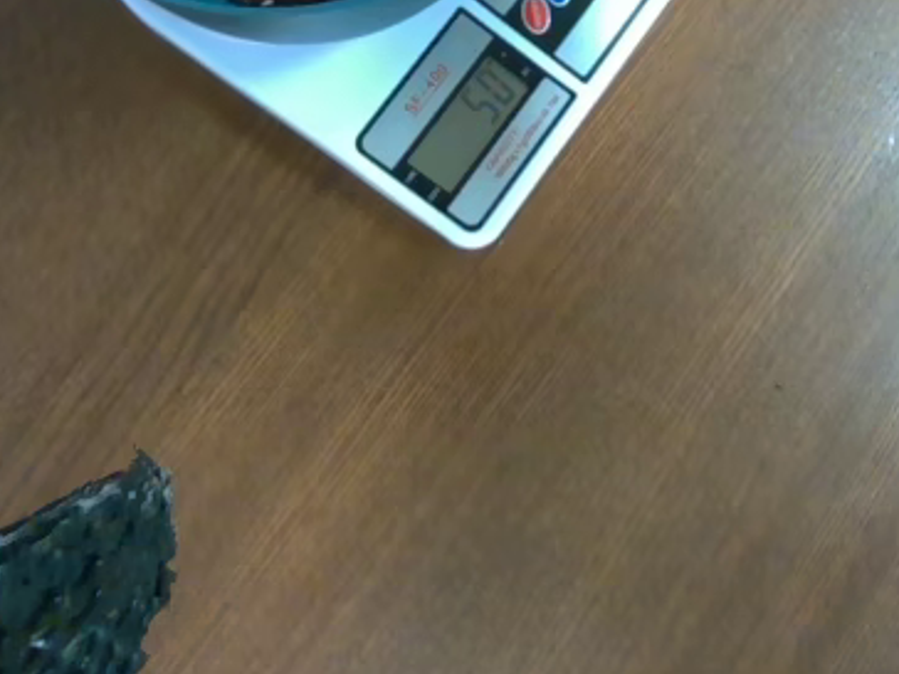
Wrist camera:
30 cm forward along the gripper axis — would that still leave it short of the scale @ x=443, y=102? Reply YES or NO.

NO

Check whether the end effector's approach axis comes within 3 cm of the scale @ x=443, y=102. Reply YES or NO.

NO

